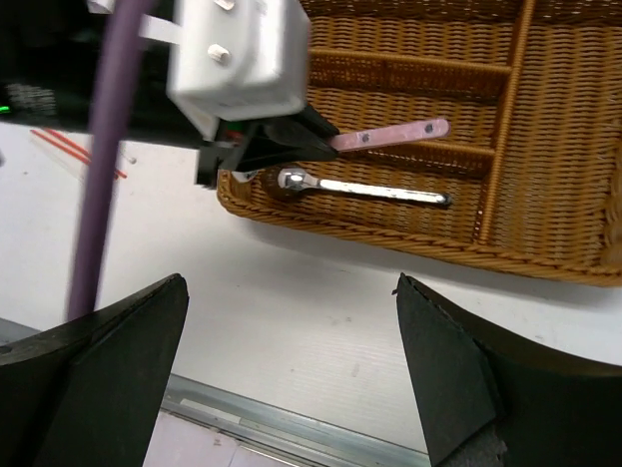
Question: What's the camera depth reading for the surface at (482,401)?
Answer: Close to 0.077 metres.

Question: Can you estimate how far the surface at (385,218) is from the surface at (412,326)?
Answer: I'd say 0.293 metres.

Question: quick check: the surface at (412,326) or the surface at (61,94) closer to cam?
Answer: The surface at (412,326) is nearer the lens.

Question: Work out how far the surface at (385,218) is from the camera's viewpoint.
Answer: That's 0.413 metres.

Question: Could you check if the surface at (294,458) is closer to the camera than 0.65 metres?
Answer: yes

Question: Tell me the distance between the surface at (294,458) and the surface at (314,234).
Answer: The distance is about 0.234 metres.

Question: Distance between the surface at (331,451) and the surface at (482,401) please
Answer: Close to 0.362 metres.

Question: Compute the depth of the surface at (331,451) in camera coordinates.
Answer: The camera is 0.388 metres from the surface at (331,451).

